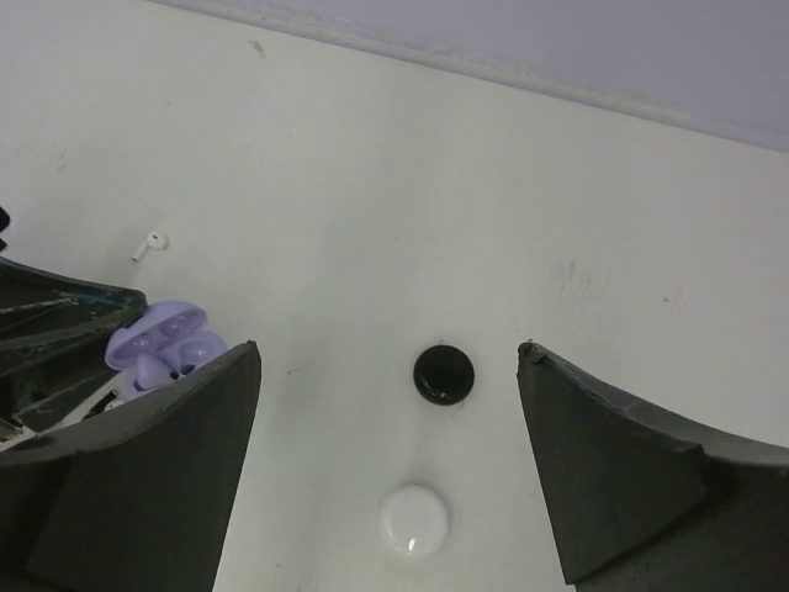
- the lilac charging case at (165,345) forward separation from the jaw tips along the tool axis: 0.041 meters
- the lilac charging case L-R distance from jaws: 0.104 meters left
